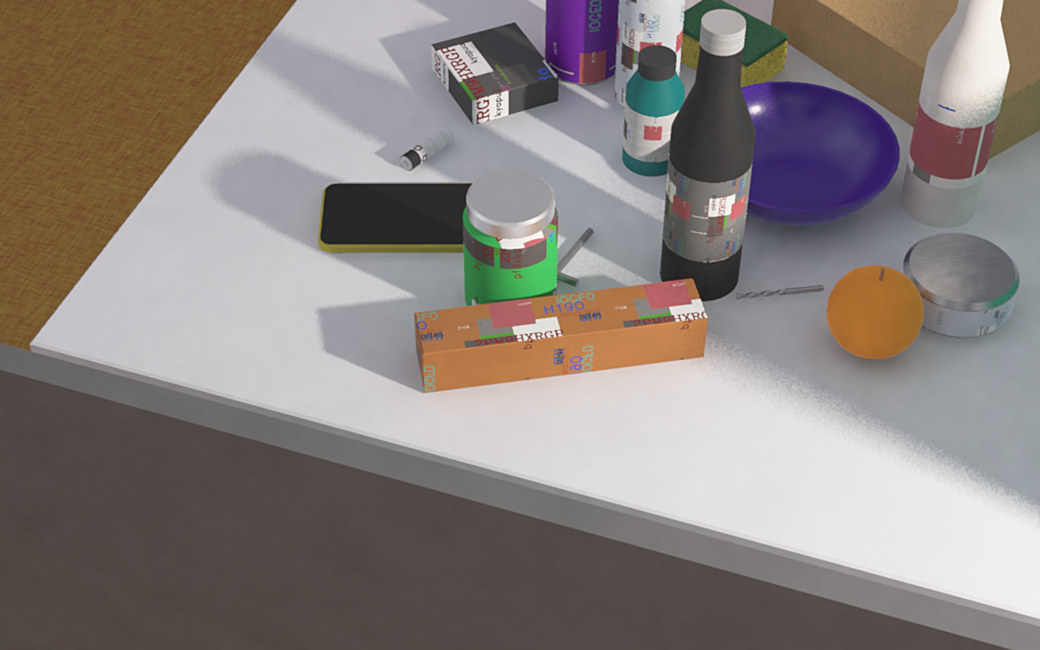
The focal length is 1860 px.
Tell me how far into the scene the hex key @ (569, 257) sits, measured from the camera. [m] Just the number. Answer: 1.42
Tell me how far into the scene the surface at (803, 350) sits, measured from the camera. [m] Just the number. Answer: 1.36
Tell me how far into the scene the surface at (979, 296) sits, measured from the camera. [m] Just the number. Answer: 1.35
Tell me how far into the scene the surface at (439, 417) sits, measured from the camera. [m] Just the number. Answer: 1.31
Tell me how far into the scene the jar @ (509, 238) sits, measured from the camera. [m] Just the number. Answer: 1.31
